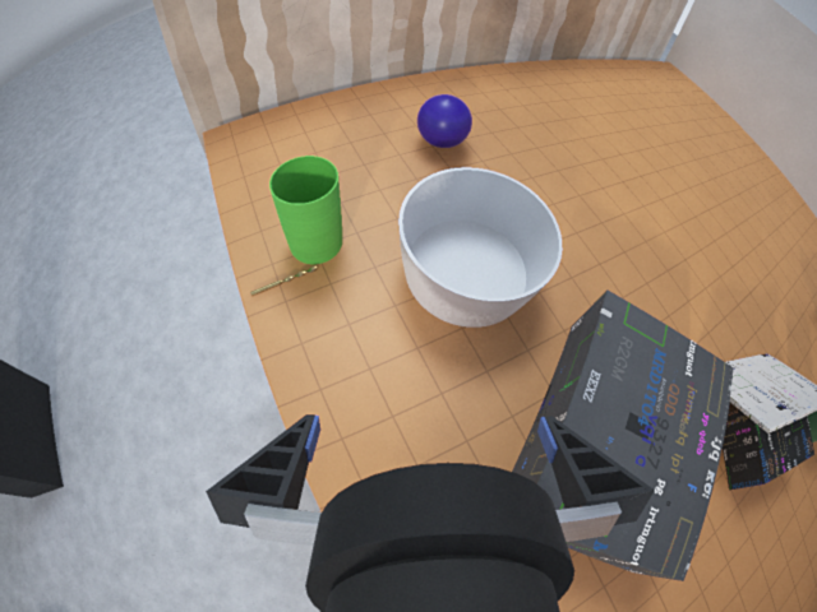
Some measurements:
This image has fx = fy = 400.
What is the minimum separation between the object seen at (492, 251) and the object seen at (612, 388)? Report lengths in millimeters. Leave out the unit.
39

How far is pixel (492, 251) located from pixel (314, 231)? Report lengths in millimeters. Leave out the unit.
151

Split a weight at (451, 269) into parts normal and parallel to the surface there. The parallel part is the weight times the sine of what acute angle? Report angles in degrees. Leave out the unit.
0

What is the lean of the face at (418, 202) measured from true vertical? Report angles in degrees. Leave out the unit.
6

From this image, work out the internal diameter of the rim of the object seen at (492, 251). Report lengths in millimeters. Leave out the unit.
116

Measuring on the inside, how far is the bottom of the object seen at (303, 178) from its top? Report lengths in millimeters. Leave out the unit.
70

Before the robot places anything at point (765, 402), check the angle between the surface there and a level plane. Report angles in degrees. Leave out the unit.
43

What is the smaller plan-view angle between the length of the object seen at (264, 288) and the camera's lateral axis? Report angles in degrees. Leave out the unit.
27

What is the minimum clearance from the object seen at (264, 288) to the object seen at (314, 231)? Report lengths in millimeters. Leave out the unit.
4

